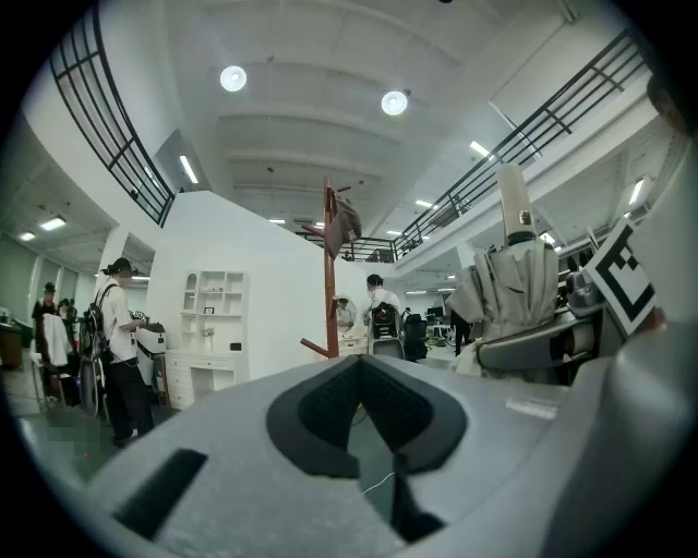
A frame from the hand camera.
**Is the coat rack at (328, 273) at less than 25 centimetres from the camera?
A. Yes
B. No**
B

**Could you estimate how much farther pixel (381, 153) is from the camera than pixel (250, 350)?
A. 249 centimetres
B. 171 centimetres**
B

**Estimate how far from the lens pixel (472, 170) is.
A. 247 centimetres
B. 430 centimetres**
A

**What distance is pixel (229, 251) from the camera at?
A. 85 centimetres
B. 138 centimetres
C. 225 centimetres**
C

